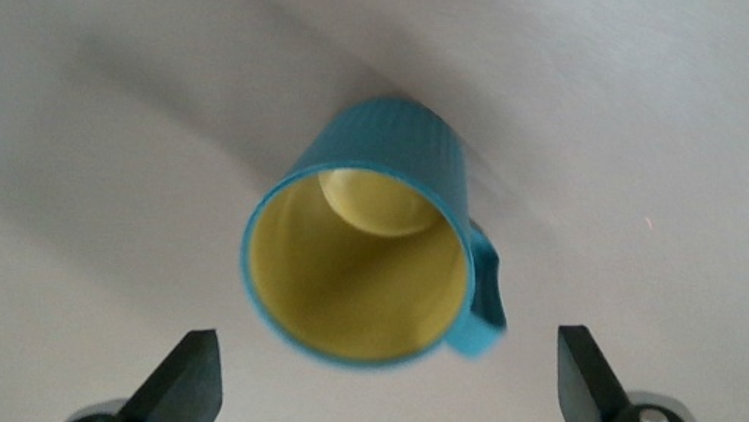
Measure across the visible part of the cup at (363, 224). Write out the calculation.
True span ≈ 10.7 cm
Edge pixels: (348, 108), (383, 366)
Span in pixels = √((383 - 348)² + (366 - 108)²) = 260 px
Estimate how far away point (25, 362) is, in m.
0.332
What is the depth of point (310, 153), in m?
0.213
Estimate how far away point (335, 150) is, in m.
0.201
